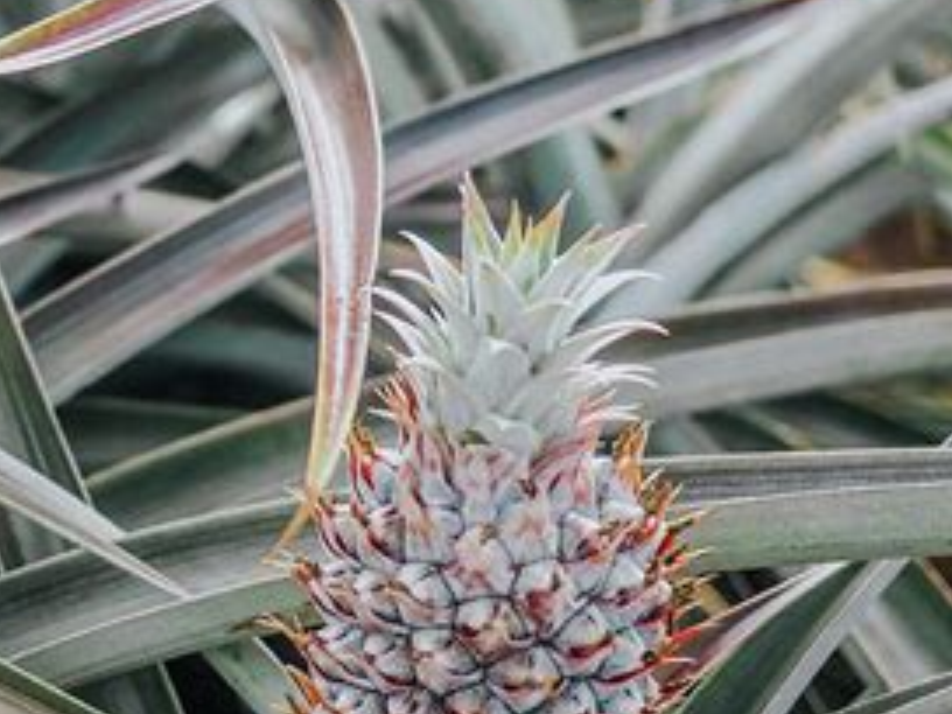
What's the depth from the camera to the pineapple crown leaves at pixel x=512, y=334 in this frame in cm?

84.3 cm

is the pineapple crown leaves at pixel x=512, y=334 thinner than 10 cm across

Yes

